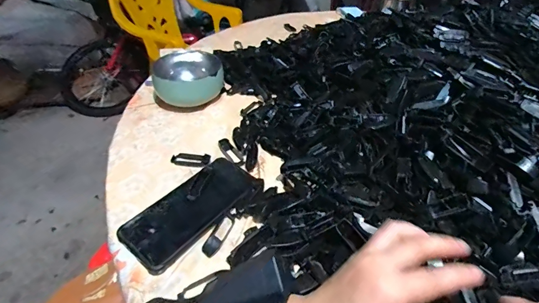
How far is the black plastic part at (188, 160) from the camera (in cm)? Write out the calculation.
Edge pixels: (170, 159), (210, 161)
Real size across the view ≈ 5.8 cm
Size in the image = √((210 − 170)² + (161 − 159)²) = 40 px
Focal length ≈ 330 px
Distance from the camera = focal length × real size / size in the image = 330 × 5.8 / 40 = 47.9 cm
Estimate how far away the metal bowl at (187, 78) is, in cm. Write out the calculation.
Edge pixels: (151, 78), (224, 78)
Real size across the view ≈ 13.4 cm
Size in the image = 224 − 151 = 73 px
Distance from the camera = focal length × real size / size in the image = 330 × 13.4 / 73 = 60.6 cm
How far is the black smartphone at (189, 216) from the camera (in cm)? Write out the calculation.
Edge pixels: (133, 255), (239, 166)
Real size across the view ≈ 16.9 cm
Size in the image = √((239 − 133)² + (255 − 166)²) = 138 px
Distance from the camera = focal length × real size / size in the image = 330 × 16.9 / 138 = 40.4 cm
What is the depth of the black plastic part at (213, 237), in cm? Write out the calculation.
Edge pixels: (231, 215), (205, 255)
Real size across the view ≈ 5.5 cm
Size in the image = √((231 − 205)² + (255 − 215)²) = 48 px
Distance from the camera = focal length × real size / size in the image = 330 × 5.5 / 48 = 37.8 cm
